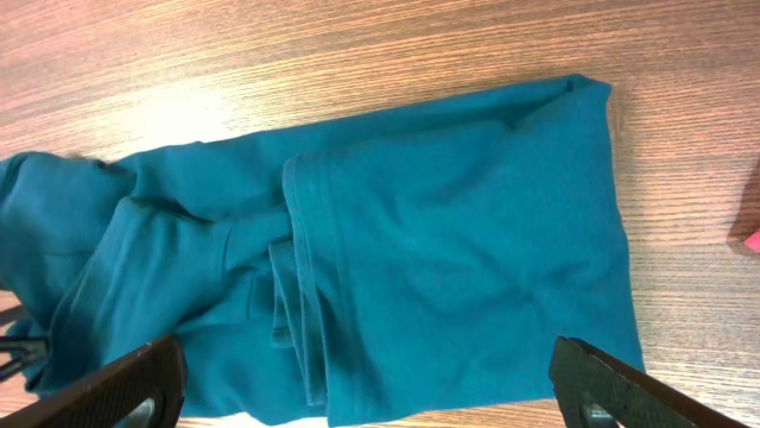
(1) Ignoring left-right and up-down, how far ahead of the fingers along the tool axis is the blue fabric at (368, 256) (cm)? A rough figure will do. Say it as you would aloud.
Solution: Thirteen centimetres
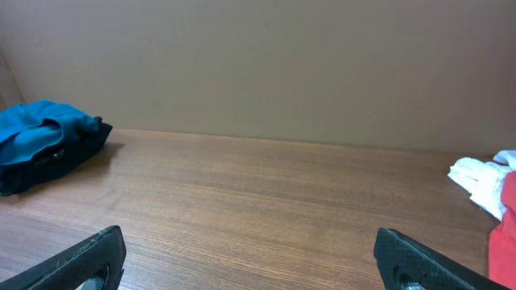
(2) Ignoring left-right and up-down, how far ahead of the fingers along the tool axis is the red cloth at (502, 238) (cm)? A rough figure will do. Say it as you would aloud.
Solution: Eighteen centimetres
